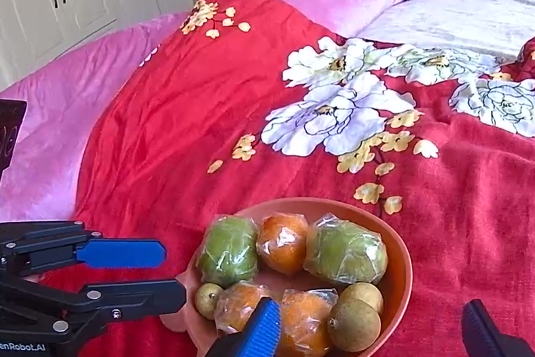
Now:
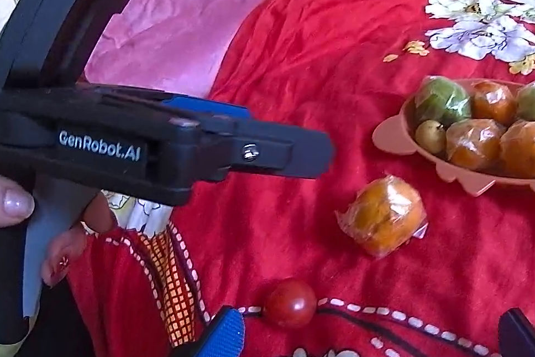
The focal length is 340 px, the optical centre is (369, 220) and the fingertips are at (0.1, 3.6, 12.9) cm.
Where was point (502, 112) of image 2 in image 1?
[288, 261]
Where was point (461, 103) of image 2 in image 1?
[238, 258]
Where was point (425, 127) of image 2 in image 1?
[200, 294]
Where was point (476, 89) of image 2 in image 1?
[264, 229]
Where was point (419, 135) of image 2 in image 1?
[196, 303]
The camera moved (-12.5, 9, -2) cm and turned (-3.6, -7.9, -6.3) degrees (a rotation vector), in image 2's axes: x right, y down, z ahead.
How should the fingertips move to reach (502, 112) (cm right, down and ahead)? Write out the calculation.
In image 1: (288, 261)
Lens distortion: too large to triangulate
Depth ≈ 23.4 cm
Right of the camera ≈ 10.0 cm
Down from the camera ≈ -8.2 cm
Offset = (right, down, depth) - fingertips = (10.0, -8.2, 23.4) - (0.1, 3.6, 12.9) = (9.9, -11.8, 10.5) cm
If I closed now, would that point be between the fingertips? no
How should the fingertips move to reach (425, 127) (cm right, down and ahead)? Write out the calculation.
In image 1: (200, 294)
Lens distortion: too large to triangulate
Depth ≈ 23.2 cm
Right of the camera ≈ 3.9 cm
Down from the camera ≈ -6.6 cm
Offset = (right, down, depth) - fingertips = (3.9, -6.6, 23.2) - (0.1, 3.6, 12.9) = (3.8, -10.2, 10.3) cm
If I closed now, would that point be between the fingertips? no
